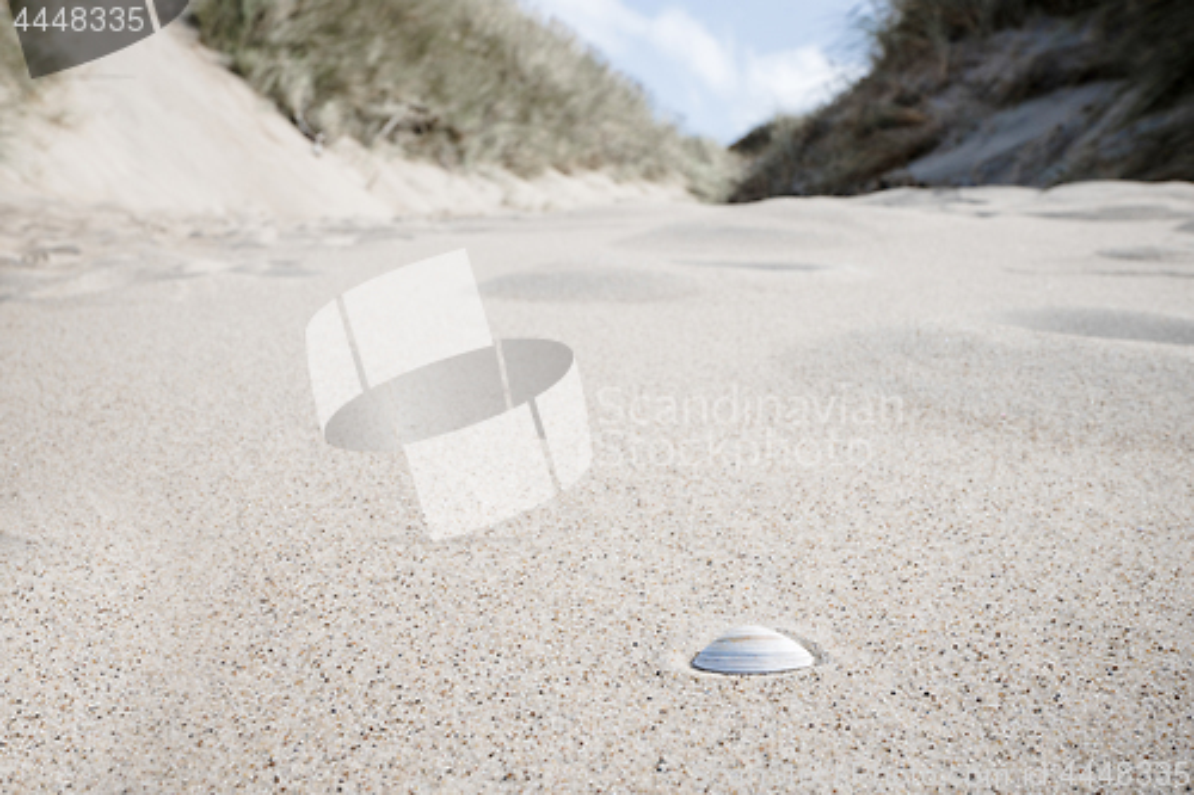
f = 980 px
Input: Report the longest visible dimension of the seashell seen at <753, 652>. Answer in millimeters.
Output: ~38 mm
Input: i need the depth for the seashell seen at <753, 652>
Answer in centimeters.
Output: ~31.7 cm
